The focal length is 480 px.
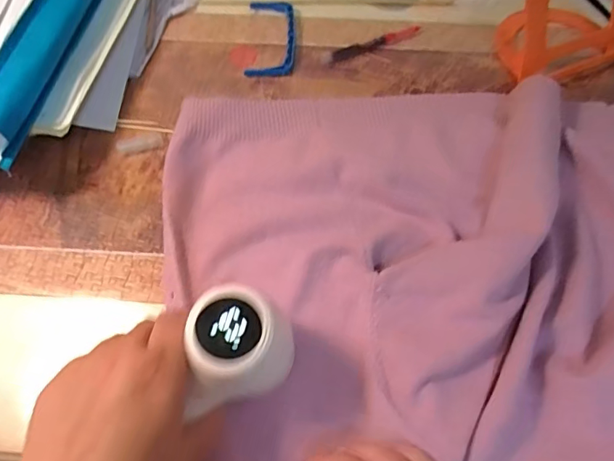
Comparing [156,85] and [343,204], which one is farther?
[156,85]

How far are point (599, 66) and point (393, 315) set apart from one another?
0.358 meters

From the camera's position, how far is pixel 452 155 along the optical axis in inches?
16.65

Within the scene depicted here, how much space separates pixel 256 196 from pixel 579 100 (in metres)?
0.326

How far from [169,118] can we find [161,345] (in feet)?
0.864

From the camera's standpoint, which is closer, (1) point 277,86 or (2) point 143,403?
(2) point 143,403

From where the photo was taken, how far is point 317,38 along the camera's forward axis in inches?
20.32

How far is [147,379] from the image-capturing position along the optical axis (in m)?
0.250

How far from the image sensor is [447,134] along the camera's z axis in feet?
1.439

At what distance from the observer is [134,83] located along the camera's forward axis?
0.480m

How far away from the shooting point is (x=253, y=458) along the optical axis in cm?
30.8

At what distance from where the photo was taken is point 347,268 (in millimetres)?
366

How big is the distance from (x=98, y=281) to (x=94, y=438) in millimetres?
170

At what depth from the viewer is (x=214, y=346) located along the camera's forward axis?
266 mm

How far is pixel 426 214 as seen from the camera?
1.262 feet

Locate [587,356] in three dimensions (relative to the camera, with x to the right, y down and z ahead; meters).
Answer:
(0.192, 0.086, 0.332)

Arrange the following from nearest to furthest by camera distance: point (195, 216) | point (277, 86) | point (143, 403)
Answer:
point (143, 403), point (195, 216), point (277, 86)

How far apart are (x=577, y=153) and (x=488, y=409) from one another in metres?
0.250

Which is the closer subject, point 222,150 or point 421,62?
point 222,150

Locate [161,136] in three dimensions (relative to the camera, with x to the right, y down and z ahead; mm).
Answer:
(-134, -87, 446)

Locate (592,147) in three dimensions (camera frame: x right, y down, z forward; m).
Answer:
(0.252, -0.073, 0.426)

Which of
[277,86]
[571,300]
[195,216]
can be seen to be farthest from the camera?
[277,86]

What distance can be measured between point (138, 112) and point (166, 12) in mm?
144
